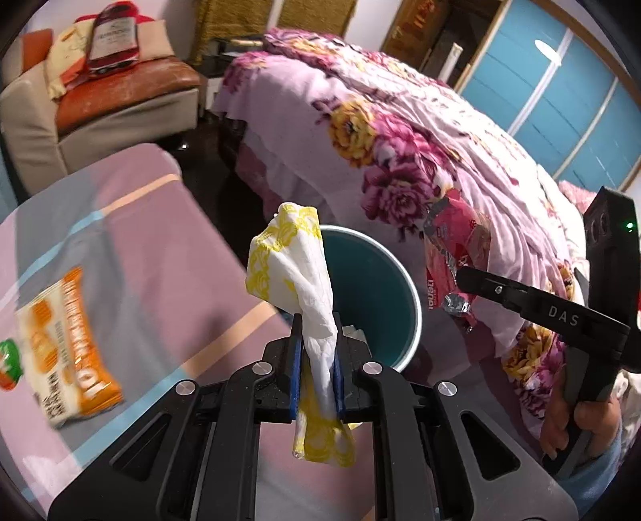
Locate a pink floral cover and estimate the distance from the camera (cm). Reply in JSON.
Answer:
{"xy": [400, 140], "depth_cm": 34.5}

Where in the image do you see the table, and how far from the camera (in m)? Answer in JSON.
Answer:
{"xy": [160, 248], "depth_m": 0.208}

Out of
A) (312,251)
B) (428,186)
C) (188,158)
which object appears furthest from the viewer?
(188,158)

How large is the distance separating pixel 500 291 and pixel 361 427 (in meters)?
0.156

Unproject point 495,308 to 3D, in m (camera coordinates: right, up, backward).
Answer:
(0.279, -0.072, -0.296)

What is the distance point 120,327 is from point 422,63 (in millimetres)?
4080

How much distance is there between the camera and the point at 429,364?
45.2 centimetres

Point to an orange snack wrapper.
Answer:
(64, 344)

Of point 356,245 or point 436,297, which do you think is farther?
point 356,245

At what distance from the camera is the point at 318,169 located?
0.451 m

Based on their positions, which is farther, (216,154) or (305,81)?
(216,154)

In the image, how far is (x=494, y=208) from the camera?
1.000 ft

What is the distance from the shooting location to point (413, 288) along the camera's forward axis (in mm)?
340

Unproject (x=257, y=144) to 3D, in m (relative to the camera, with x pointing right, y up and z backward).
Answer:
(-0.142, 0.292, -0.559)

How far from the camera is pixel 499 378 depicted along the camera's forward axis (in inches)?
12.26

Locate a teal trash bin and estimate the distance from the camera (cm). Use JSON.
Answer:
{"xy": [376, 288], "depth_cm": 39.6}

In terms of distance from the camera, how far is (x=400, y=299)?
0.356 m

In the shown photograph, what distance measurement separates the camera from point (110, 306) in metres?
0.162

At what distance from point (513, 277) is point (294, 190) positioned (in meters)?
0.463

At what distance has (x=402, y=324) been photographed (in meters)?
0.339

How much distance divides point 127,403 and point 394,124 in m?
0.509
